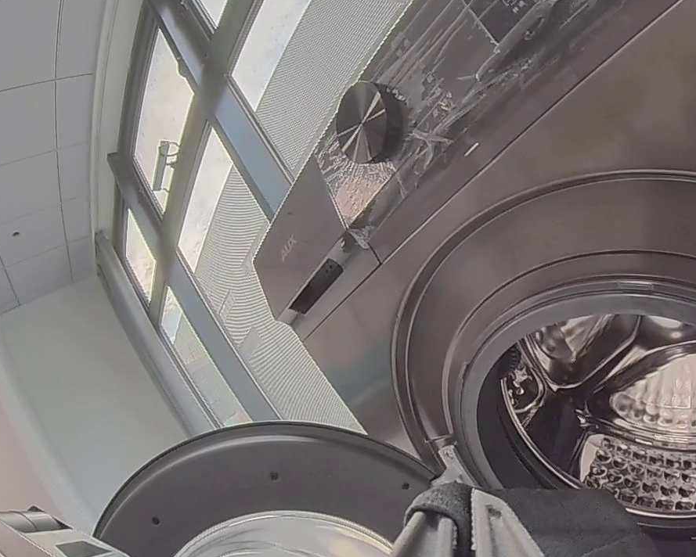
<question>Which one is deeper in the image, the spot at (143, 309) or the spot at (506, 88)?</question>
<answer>the spot at (143, 309)</answer>
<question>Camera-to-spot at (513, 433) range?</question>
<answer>about 15.6 inches</answer>
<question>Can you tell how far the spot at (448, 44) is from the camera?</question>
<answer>about 8.7 inches</answer>
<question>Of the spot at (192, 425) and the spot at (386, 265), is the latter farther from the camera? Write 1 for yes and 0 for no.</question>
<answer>0</answer>
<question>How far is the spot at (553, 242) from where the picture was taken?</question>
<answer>about 9.2 inches</answer>
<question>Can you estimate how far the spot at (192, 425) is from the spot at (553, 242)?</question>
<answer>about 153.4 inches</answer>
